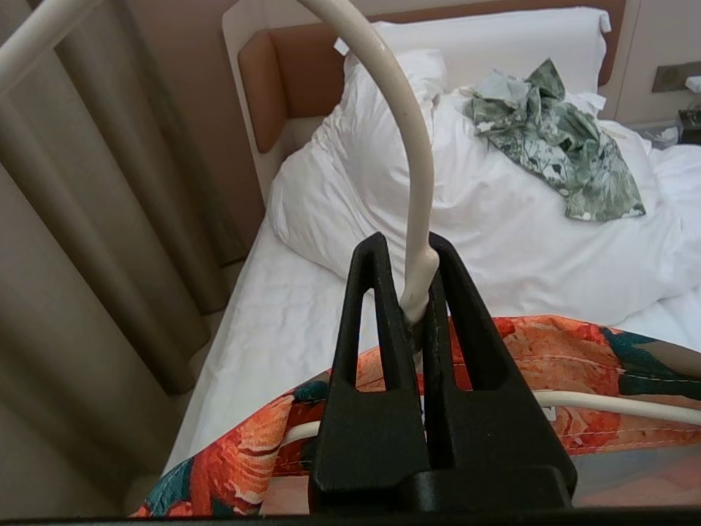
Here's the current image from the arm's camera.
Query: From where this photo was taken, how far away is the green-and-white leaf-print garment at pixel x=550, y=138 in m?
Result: ~0.90 meters
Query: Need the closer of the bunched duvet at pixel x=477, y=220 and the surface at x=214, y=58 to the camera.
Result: The bunched duvet at pixel x=477, y=220
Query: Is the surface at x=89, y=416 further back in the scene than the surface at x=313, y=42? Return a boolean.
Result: False
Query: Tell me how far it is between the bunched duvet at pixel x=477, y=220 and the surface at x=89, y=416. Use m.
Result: ~1.05 meters
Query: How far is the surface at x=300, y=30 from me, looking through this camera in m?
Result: ~1.55 meters
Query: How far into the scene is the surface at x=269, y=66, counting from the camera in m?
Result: ~1.54 meters
